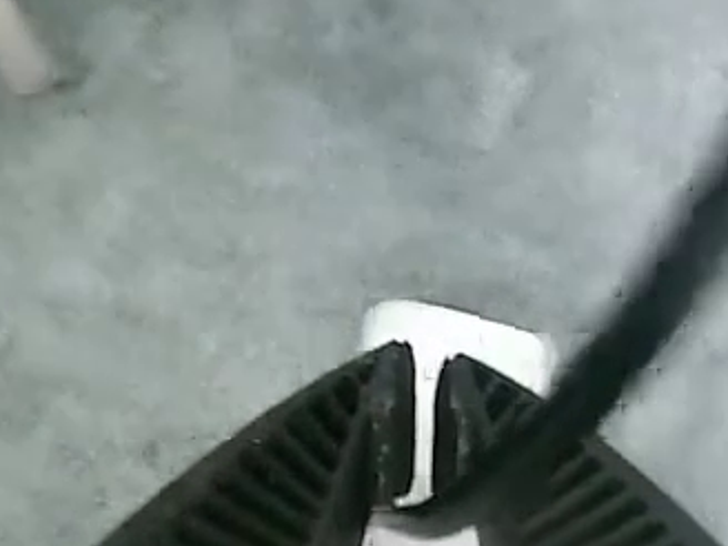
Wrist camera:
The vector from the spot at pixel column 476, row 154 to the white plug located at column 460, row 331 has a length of 3 centimetres.
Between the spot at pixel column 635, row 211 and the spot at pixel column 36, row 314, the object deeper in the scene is the spot at pixel column 635, row 211.
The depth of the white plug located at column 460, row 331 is 19 centimetres.
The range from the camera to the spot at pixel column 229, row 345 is 18 centimetres.
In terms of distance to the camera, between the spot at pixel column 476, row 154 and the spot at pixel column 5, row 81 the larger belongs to the spot at pixel column 476, row 154.
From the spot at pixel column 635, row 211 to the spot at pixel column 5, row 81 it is 12 centimetres.
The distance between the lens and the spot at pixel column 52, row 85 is 17 centimetres.
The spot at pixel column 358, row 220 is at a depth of 18 centimetres.
